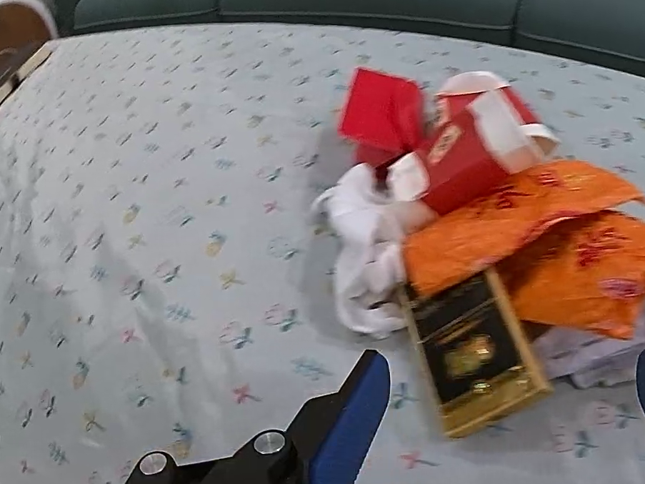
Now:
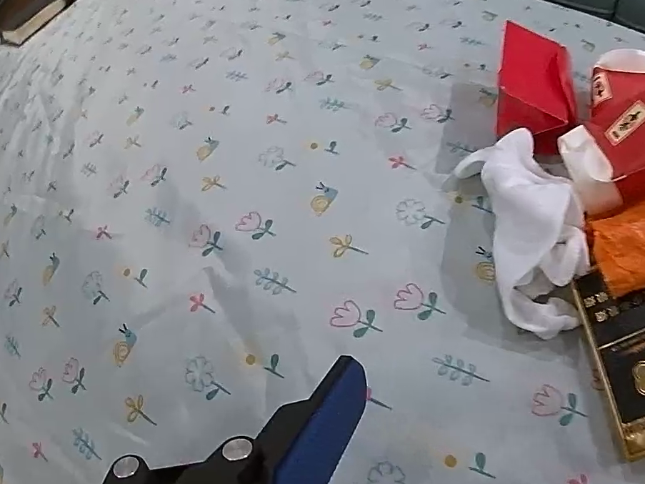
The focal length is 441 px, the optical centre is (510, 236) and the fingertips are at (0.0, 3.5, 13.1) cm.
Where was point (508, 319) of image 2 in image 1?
[345, 325]
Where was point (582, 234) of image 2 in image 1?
[397, 248]
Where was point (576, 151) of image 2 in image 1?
[398, 177]
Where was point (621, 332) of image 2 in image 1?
[436, 327]
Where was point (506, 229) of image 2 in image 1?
[340, 252]
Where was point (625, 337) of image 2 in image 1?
[438, 330]
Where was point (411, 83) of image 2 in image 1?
[287, 135]
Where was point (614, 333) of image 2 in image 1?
[432, 328]
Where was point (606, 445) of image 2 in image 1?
[435, 425]
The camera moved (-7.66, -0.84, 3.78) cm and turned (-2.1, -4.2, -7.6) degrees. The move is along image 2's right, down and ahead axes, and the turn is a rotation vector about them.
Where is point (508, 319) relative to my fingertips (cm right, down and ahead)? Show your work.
In image 1: (345, 325)
Lens distortion: too large to triangulate
Depth by eye ≈ 20.3 cm
Right of the camera = (x - centre x) × depth / focal length = (508 - 510) × 20.3 / 441 = -0.1 cm
Down from the camera = (y - centre y) × depth / focal length = (319 - 236) × 20.3 / 441 = 3.8 cm
Offset = (right, down, depth) - fingertips = (-0.1, 3.8, 20.3) - (0.0, 3.5, 13.1) = (-0.1, 0.3, 7.2) cm
If I closed now, would that point be between the fingertips? no
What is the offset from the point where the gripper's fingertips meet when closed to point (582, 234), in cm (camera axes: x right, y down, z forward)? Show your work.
In image 1: (397, 248)
Lens distortion: small
With the camera's turn undone = (397, 248) rotated by (2.1, 4.2, 7.6) degrees = (431, 219)
Shift in x = 431 - 582 = -151 px
Pixels from centre = 431 - 510 = -79 px
Depth = (focal length × move right - pixels from centre × move ahead) / shift = (441 × (-7.66) - (-79) × 3.78) / (-151) = (-3378.06 - (-298.62)) / (-151) = -3079.44 / (-151) = 20.4 cm
Right of the camera = (x - centre x) × depth / focal length = (582 - 510) × 20.4 / 441 = 3.3 cm
Down from the camera = (y - centre y) × depth / focal length = (234 - 236) × 20.4 / 441 = -0.1 cm
Offset = (right, down, depth) - fingertips = (3.3, -0.1, 20.4) - (0.0, 3.5, 13.1) = (3.3, -3.6, 7.3) cm
If I closed now, would that point be between the fingertips? no
